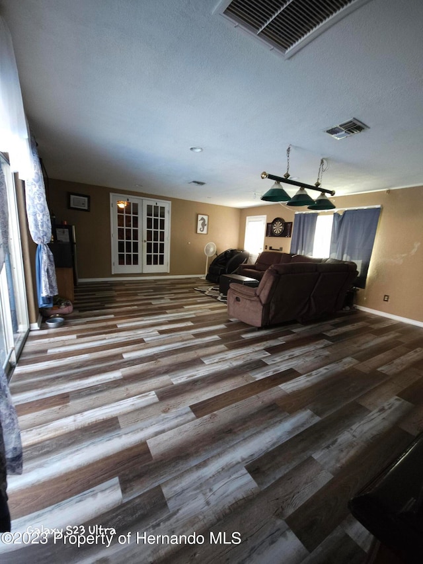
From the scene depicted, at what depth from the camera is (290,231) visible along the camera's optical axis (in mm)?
6230

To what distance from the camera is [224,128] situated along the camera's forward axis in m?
2.41

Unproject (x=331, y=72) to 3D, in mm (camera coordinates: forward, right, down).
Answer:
(1521, 827, -1445)

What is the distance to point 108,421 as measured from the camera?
5.20ft

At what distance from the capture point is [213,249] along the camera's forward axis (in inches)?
258

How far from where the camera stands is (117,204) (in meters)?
5.95

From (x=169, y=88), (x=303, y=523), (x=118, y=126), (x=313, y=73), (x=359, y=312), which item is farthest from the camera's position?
(x=359, y=312)

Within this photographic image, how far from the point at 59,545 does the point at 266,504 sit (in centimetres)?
95

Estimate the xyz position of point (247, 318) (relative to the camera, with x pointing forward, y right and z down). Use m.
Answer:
(3.40, 0.56, 0.56)

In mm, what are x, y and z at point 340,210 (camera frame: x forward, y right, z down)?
(5055, 2946, -1636)

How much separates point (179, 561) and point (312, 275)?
10.9 ft

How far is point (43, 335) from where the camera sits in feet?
9.09

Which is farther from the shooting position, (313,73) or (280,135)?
(280,135)

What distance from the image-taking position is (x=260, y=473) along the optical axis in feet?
4.23

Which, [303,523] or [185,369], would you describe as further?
[185,369]

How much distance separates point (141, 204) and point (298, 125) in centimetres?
491

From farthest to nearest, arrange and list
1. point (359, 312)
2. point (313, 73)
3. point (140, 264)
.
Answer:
point (140, 264) → point (359, 312) → point (313, 73)

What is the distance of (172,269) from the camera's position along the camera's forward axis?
6957 mm

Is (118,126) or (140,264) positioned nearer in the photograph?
(118,126)

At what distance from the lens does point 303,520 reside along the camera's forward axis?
42.5 inches

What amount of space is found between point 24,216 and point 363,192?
6.03 metres

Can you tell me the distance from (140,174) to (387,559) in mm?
5040

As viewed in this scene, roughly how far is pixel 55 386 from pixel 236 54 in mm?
2845
